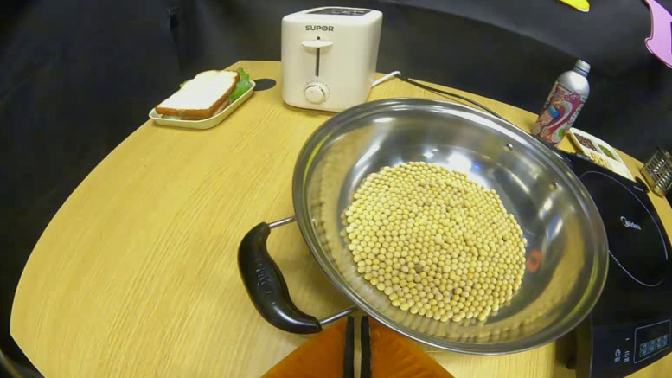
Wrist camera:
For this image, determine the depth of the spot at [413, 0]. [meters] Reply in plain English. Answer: Seen from the camera, the spot at [413, 0] lies at a depth of 0.461 m.
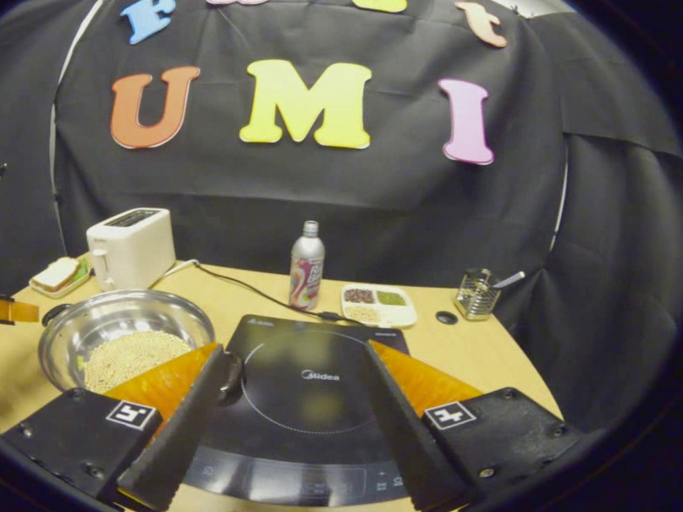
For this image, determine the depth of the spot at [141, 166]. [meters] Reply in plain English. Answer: Seen from the camera, the spot at [141, 166] lies at a depth of 0.625 m.
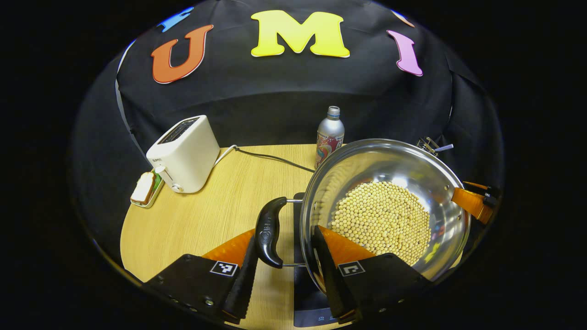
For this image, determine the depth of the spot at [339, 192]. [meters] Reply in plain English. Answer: Seen from the camera, the spot at [339, 192] lies at a depth of 0.201 m.
